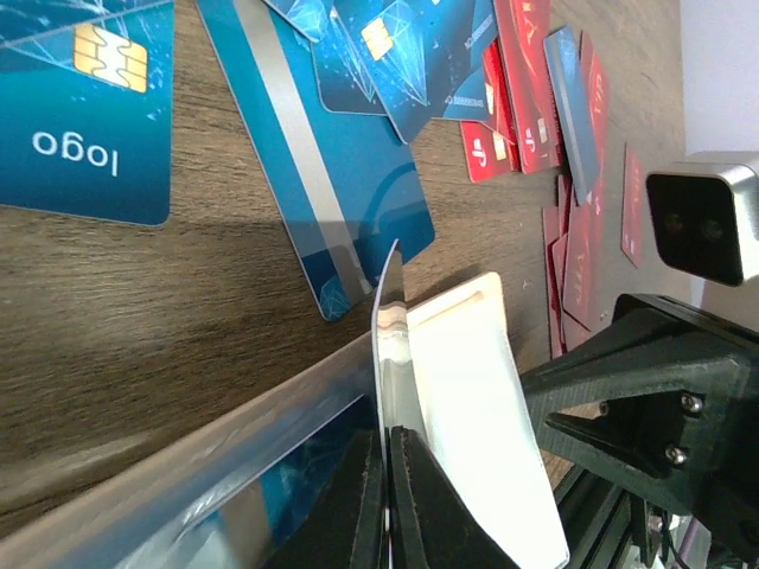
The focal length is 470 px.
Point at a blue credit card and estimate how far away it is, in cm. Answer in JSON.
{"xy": [562, 52], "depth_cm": 23.4}
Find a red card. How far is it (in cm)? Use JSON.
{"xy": [633, 183], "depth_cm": 35.9}
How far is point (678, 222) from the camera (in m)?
0.176
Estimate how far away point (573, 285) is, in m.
0.241
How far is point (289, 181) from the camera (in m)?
0.105
